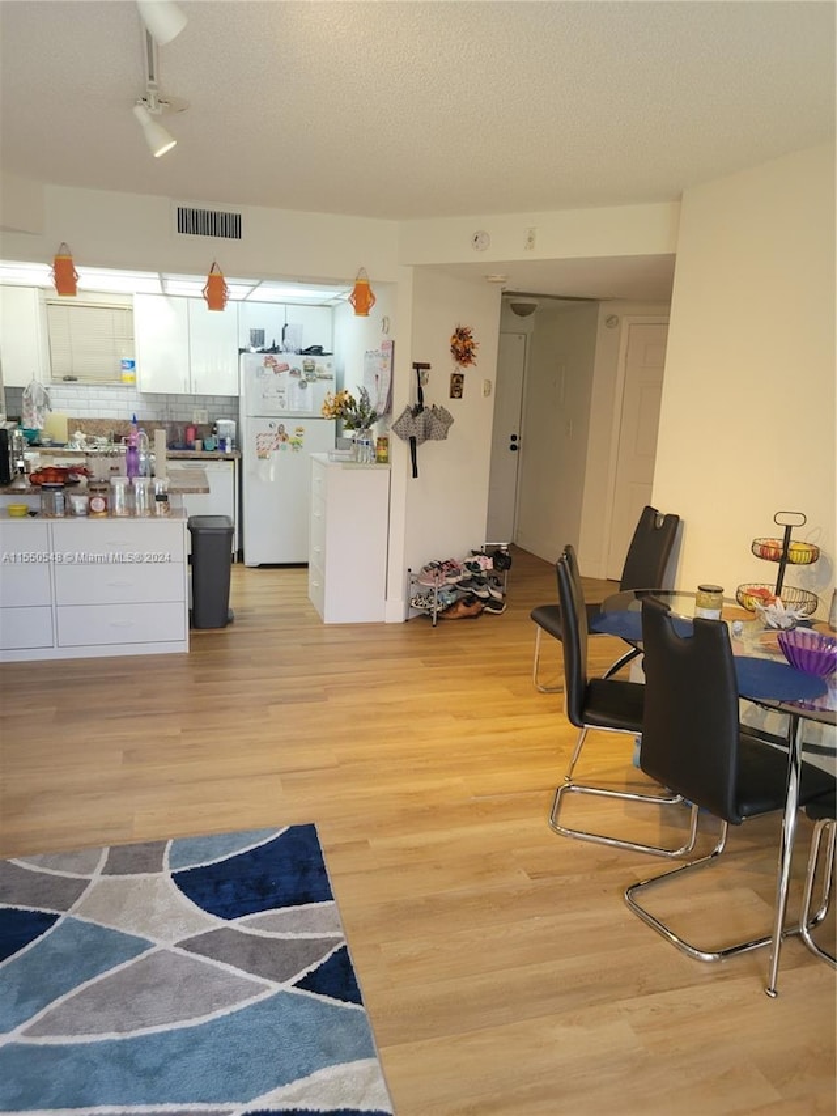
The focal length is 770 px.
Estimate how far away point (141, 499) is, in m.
4.334
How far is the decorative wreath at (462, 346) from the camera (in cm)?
506.6
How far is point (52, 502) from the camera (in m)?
4.148
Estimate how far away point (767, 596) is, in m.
2.904
